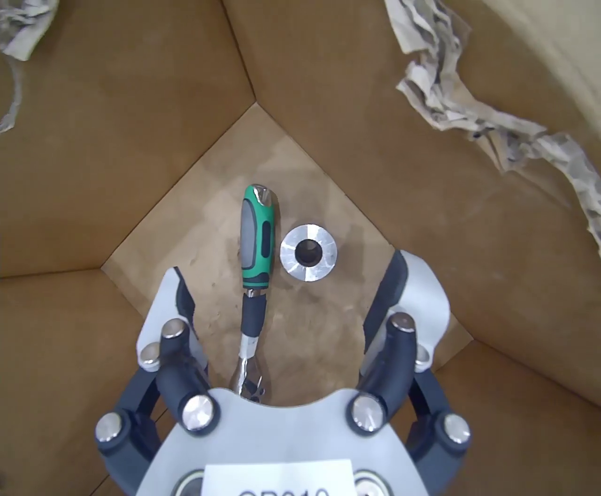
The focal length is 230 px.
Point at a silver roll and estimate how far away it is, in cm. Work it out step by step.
Pixel: (307, 250)
Edges: (288, 232), (328, 273)
Apparent size = √((328 − 288)² + (273 − 232)²) = 57 px
Real size ≈ 4.9 cm
Distance from the camera = focal length × real size ÷ apparent size = 230 × 4.9 ÷ 57 = 19.8 cm
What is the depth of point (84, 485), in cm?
10.4
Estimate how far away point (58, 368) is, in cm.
13.6
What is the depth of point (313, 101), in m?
0.121
